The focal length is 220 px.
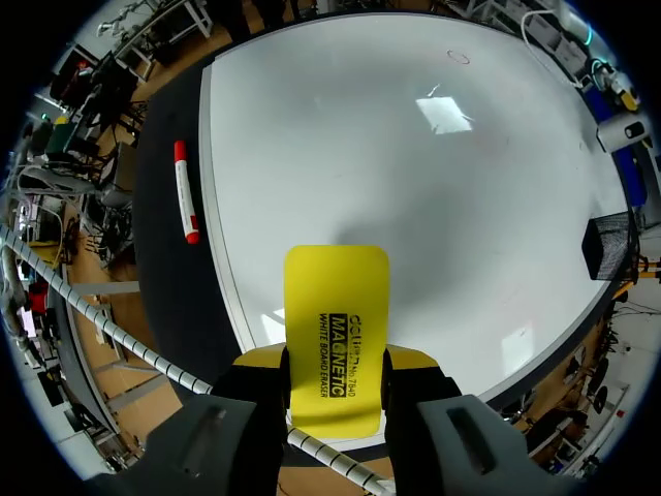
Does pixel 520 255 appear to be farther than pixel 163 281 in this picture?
No

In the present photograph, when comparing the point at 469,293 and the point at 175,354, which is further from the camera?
the point at 175,354

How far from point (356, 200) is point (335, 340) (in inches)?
4.87

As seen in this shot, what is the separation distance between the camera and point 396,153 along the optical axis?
0.180 meters

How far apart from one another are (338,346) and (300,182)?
0.476 feet

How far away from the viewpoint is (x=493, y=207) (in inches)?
6.67

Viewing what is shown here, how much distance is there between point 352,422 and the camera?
83mm

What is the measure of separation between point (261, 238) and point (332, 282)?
0.115 m

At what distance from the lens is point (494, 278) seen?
6.55 inches

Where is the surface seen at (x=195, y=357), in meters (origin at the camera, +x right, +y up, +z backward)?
(-0.160, -0.118, -0.189)

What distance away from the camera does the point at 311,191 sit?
184 millimetres

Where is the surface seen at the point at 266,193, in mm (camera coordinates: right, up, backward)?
(-63, 54, -187)

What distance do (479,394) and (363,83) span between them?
36.5cm

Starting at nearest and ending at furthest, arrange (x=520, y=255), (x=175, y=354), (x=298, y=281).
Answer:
1. (x=298, y=281)
2. (x=520, y=255)
3. (x=175, y=354)

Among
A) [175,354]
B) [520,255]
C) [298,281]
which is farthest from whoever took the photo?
[175,354]

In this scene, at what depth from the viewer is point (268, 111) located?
19.3 centimetres

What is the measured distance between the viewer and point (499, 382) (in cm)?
15.9

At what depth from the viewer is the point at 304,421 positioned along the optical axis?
0.272ft

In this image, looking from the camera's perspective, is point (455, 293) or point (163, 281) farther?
point (163, 281)

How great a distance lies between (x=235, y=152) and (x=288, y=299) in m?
0.181

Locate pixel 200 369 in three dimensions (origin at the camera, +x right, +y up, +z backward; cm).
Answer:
(-15.5, -13.4, -18.8)

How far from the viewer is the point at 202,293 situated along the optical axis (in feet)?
0.626

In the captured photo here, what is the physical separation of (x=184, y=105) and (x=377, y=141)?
0.294 m
